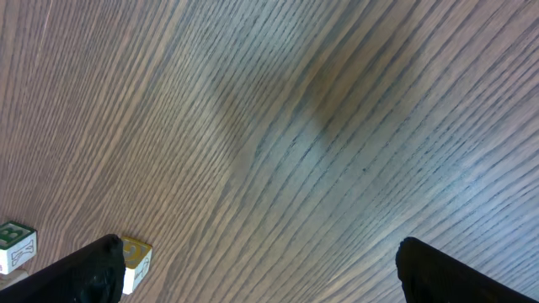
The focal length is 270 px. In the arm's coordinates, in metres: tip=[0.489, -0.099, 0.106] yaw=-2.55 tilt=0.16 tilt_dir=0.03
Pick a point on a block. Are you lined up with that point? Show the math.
Block: pixel (18, 235)
Going straight down, the gripper lands at: (287, 147)
Offset right in the picture ≈ -0.254 m
Offset up in the picture ≈ -0.099 m
Picture right, in the arm's axes = (cos(yaw), sin(yaw)) = (cos(-2.55), sin(-2.55)) = (-0.830, -0.558)
Picture up, in the arm's axes = (-sin(yaw), cos(yaw)) = (0.558, -0.830)
Move = offset right * picture right + offset up * picture up = -0.254 * (-0.830, -0.558) + (-0.099) * (0.558, -0.830) = (0.156, 0.224) m
Target = tip + move = (0.489, -0.099) + (0.156, 0.224) = (0.645, 0.125) m
Distance to move = sqrt(0.156^2 + 0.224^2) = 0.273 m
Lined up (within 0.02 m)? 0.273 >= 0.02, so no
